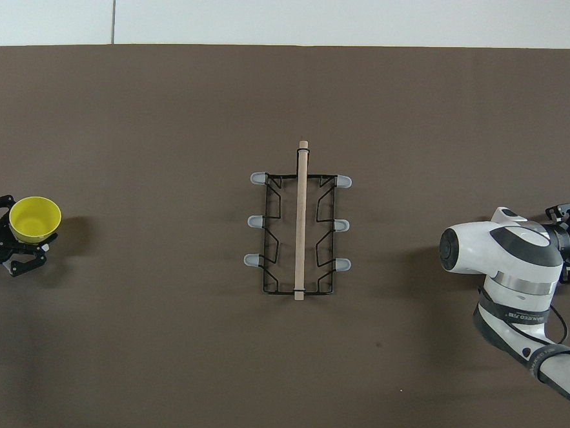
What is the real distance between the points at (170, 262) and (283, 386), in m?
0.317
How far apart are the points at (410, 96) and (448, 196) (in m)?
0.217
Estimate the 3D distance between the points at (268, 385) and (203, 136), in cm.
49.9
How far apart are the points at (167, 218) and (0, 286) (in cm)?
33.8
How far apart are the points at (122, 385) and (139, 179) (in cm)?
39.2
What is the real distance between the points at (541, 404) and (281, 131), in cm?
71.3
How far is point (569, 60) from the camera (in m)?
0.897
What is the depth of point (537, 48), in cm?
89.7
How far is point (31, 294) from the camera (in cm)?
84.2
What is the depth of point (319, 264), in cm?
84.6
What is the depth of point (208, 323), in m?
0.841
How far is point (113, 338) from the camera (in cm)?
83.1
